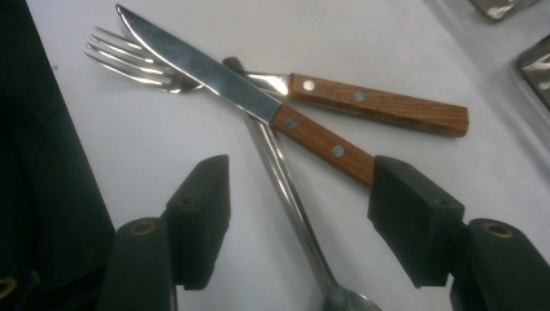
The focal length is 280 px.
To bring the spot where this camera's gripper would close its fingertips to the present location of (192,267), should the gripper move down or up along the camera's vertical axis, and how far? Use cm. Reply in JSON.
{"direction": "down", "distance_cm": 2.1}

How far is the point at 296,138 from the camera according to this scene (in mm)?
140

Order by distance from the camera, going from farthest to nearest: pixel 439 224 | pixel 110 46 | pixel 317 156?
pixel 110 46 > pixel 317 156 > pixel 439 224

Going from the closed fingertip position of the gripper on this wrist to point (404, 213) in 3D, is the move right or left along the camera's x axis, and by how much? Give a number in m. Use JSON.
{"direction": "right", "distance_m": 0.028}

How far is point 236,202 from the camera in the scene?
0.144 metres

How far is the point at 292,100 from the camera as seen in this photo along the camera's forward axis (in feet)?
0.519

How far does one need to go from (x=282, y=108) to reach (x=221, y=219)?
7.4cm

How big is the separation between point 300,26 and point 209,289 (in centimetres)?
15.5

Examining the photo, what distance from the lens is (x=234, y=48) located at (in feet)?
0.546

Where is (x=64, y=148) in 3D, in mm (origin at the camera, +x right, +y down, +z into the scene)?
(-136, -5, 181)

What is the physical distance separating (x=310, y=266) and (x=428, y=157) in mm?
86

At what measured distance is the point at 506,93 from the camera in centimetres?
16.4

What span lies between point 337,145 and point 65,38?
6.64 inches

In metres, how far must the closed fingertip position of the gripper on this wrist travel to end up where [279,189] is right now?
0.036

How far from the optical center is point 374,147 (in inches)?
6.04

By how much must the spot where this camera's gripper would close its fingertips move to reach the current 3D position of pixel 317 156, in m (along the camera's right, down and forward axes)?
(0.013, -0.006, 0.031)

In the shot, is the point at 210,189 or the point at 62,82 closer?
the point at 210,189

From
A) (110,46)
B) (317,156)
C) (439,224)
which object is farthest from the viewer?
(110,46)

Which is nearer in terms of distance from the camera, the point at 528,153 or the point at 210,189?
the point at 210,189

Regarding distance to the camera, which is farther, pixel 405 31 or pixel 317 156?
pixel 405 31

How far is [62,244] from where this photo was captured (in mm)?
179

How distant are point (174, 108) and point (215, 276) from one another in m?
0.091

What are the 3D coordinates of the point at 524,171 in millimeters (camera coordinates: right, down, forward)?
(136, 9, 152)

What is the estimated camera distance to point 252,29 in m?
0.170

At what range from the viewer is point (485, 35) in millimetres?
175

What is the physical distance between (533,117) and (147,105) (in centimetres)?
21.9

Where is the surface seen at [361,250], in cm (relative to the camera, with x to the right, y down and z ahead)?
(4.3, 4.7, 13.9)
